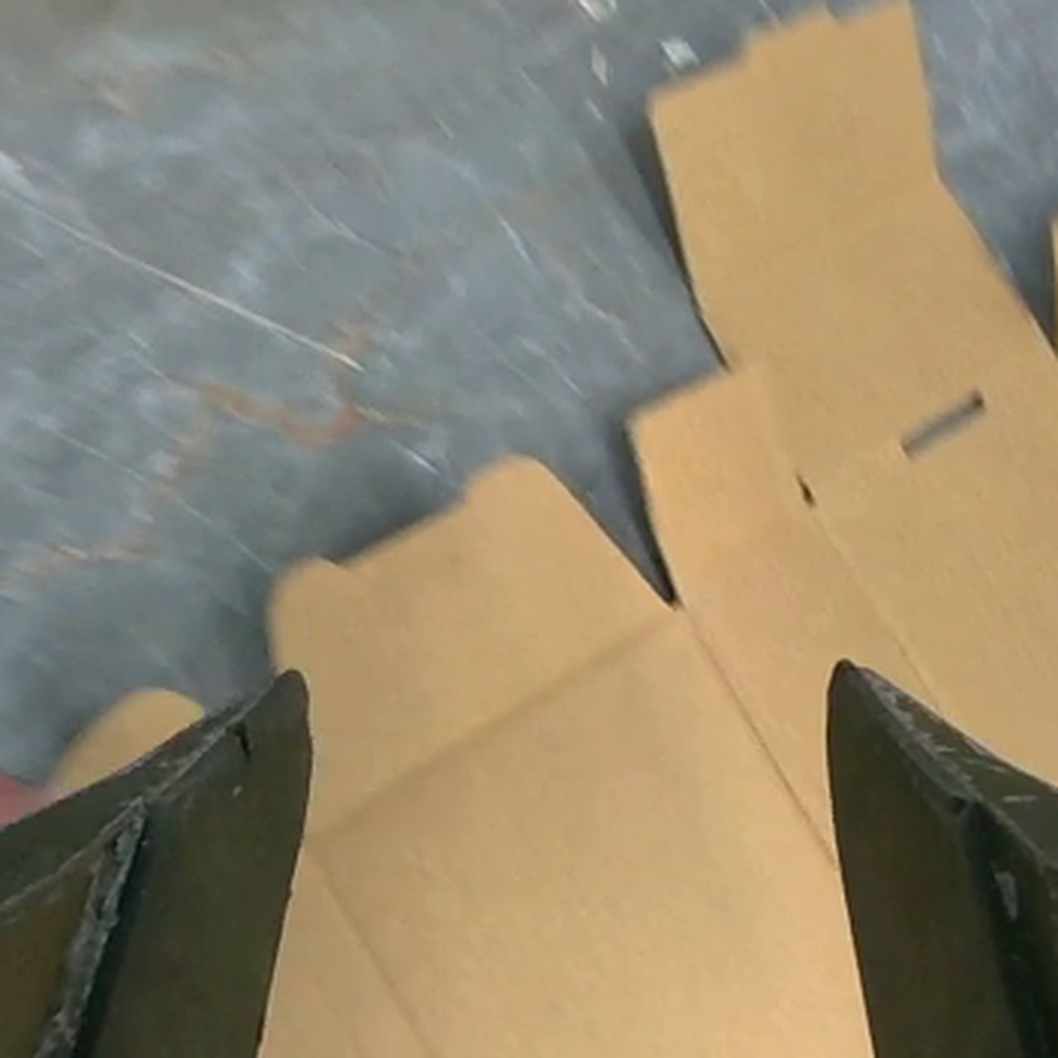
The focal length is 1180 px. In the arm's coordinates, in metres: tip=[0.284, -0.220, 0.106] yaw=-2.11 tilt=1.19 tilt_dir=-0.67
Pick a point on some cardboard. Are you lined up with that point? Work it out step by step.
Cardboard: pixel (566, 1020)
Going straight down, the gripper lands at: (423, 779)
Gap right in the image ≈ 0.031 m
Gap up in the image ≈ -0.046 m
Image right, in the arm's axes = (cos(yaw), sin(yaw)) = (cos(-2.11), sin(-2.11)) = (-0.513, -0.858)
Image up, in the arm's axes = (-sin(yaw), cos(yaw)) = (0.858, -0.513)
Move = gap right × image right + gap up × image up = 0.031 × (-0.513, -0.858) + (-0.046) × (0.858, -0.513) = (-0.055, -0.003) m
Target = tip + move = (0.284, -0.220) + (-0.055, -0.003) = (0.229, -0.223) m
Distance to move = √((-0.055)² + (-0.003)²) = 0.055 m
Lined up (within 0.02 m)? 0.055 ≥ 0.02, so no
